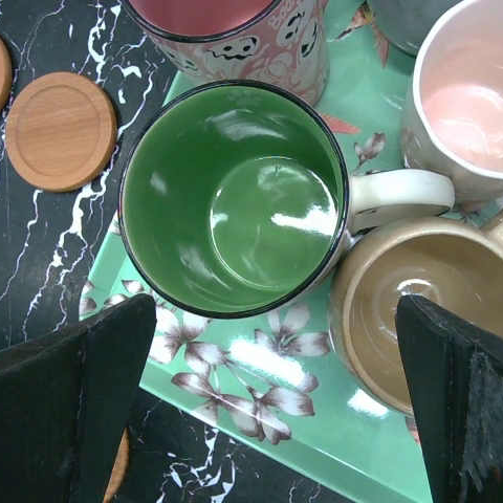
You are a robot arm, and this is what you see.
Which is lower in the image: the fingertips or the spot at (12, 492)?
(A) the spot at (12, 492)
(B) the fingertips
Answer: (A) the spot at (12, 492)
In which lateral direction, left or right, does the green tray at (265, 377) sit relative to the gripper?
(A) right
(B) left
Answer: (B) left
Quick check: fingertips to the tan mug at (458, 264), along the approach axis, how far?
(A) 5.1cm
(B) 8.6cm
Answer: (A) 5.1cm
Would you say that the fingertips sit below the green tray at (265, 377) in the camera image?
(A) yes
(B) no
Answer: (B) no
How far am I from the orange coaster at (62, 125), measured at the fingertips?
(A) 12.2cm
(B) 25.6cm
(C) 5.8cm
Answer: (B) 25.6cm
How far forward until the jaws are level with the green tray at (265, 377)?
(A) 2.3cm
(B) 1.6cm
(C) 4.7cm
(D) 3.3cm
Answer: (D) 3.3cm
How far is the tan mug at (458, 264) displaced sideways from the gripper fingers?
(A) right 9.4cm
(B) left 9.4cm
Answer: (A) right 9.4cm
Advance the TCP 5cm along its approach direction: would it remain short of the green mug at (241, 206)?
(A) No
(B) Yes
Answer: (B) Yes
